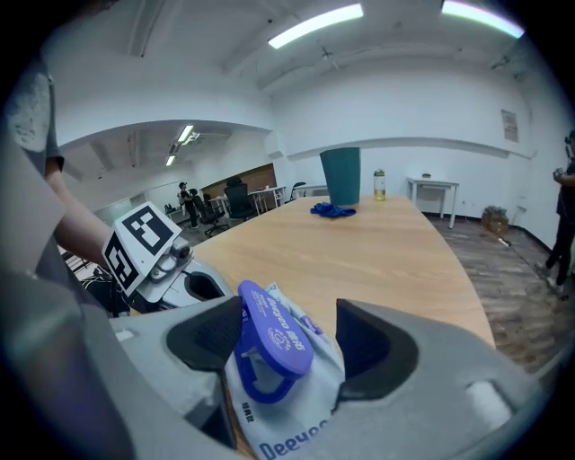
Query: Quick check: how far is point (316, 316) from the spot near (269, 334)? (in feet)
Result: 0.4 feet
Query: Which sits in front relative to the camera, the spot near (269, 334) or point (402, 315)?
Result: point (402, 315)
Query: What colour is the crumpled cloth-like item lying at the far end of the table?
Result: It is blue.
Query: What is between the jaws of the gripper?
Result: A white packet with a purple plastic piece
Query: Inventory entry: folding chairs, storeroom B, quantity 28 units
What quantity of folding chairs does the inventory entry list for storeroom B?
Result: The entry lists 28 units.
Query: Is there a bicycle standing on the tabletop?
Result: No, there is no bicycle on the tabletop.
